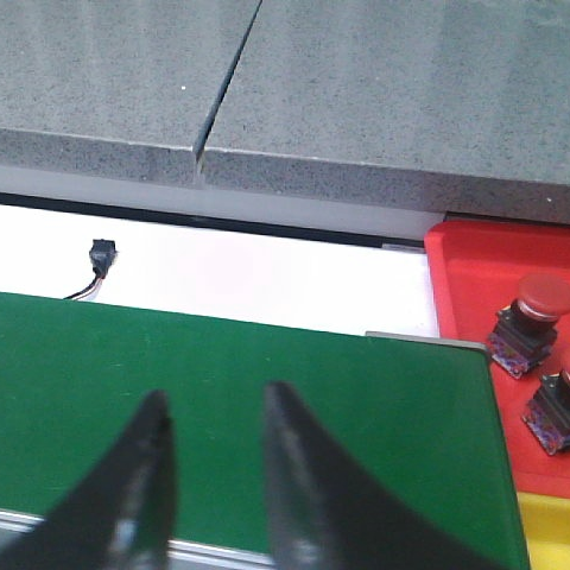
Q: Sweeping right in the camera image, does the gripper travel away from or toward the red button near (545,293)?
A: Toward.
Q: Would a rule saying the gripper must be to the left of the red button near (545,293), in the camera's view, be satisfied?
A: Yes.
